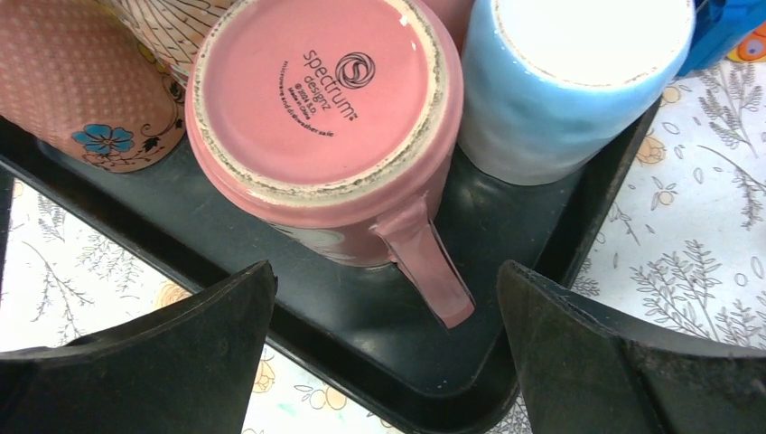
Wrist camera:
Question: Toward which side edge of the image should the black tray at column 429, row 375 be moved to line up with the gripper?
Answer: Left.

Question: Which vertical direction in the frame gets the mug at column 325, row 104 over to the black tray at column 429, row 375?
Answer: Down.

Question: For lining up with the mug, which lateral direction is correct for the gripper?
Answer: Left.

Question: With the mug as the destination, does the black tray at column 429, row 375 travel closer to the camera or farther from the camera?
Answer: Closer.

